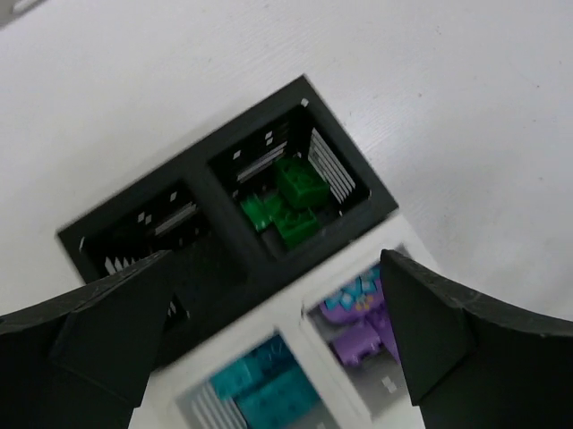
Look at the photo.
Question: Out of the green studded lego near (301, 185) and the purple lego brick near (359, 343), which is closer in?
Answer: the purple lego brick

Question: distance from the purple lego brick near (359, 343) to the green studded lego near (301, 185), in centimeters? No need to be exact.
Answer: around 13 cm

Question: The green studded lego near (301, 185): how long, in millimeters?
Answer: around 53 mm

